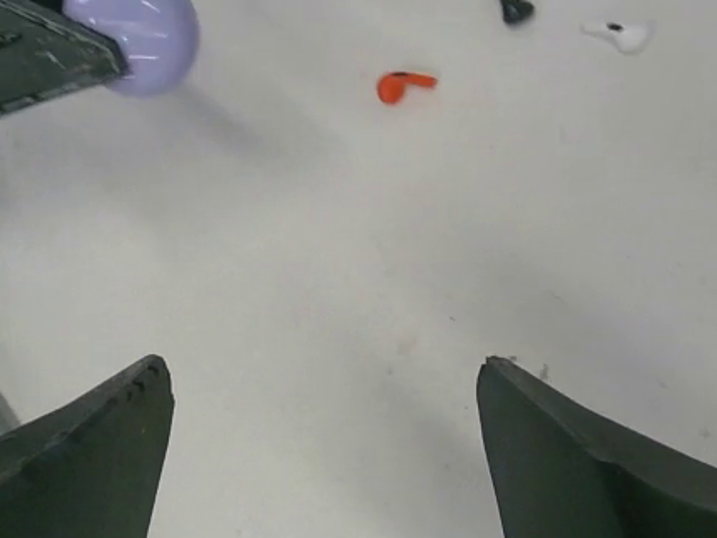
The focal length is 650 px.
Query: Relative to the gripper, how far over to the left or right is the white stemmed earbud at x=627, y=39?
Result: 149 mm to the right
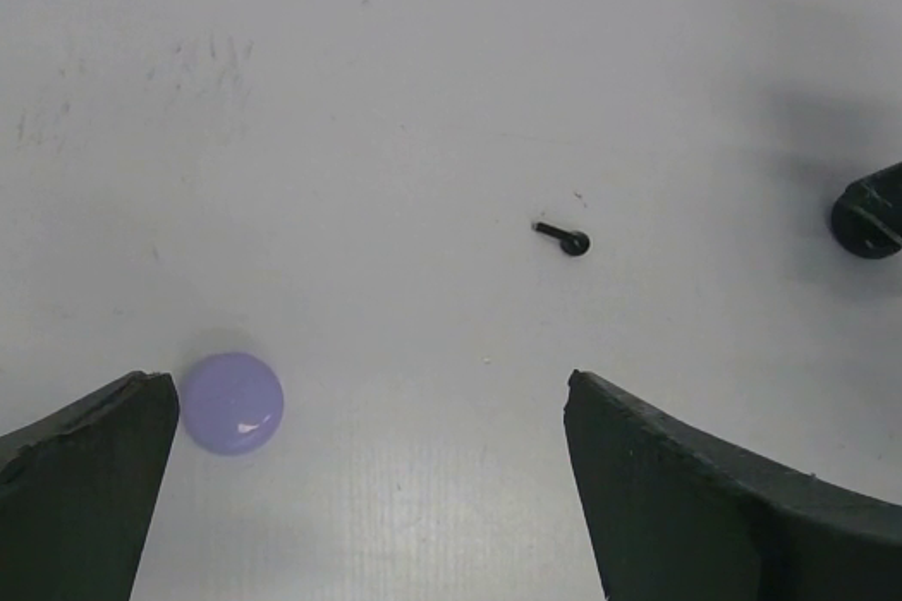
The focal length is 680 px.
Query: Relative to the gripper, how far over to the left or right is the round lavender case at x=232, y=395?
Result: 63 mm to the left
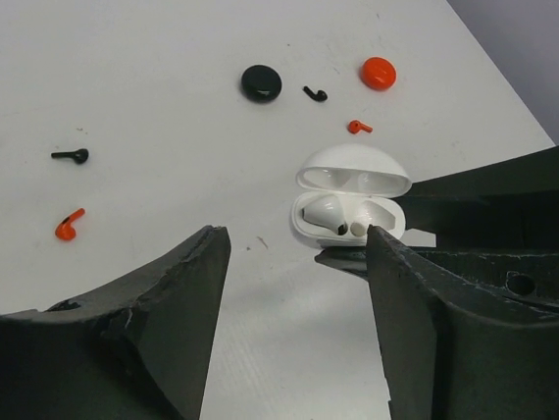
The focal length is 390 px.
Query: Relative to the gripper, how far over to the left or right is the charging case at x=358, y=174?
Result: 25 mm to the right
